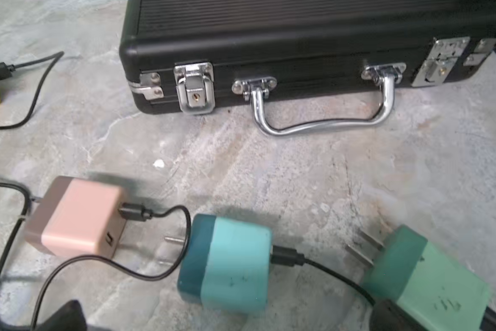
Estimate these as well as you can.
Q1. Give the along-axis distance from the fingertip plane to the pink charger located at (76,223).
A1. 6.5 cm

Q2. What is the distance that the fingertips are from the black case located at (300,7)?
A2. 21.2 cm

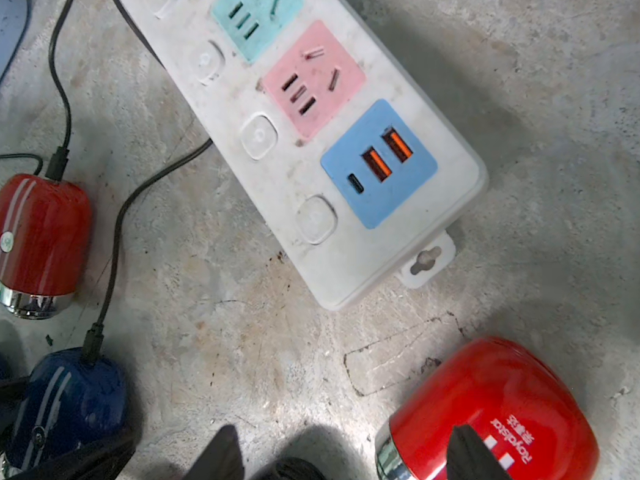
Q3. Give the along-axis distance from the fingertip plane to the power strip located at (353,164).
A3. 8.6 cm

